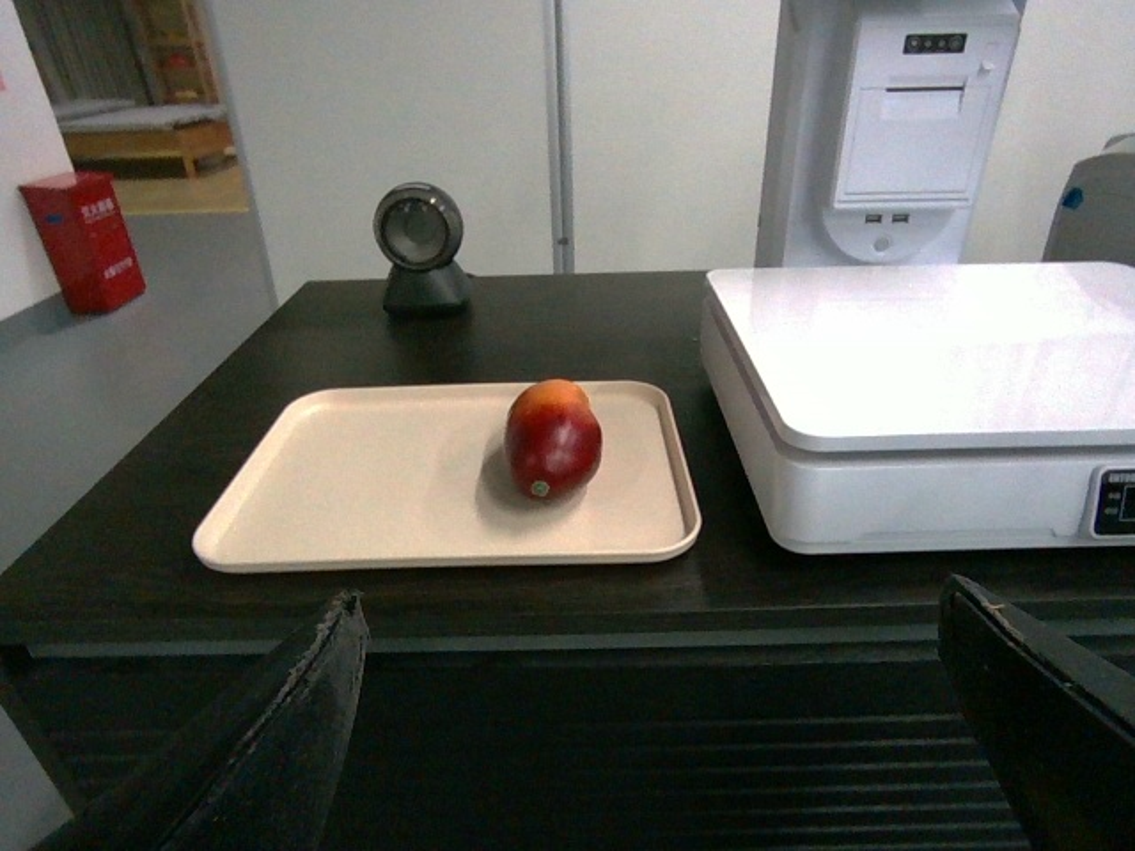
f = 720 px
Question: Where would the checkout be in the camera's coordinate system (x right, y down, z forward)? Give x, y, z in mm.
Answer: -272, 67, 436

Question: position of the glossy dark red oval mango wrt camera, x right, y down, z forward, units mm?
Answer: -20, -1, 441

Question: Determine the 3D coordinates of the round black scanner in the camera frame, defined as x right, y down, z forward, and express them in mm.
Answer: -173, -202, 748

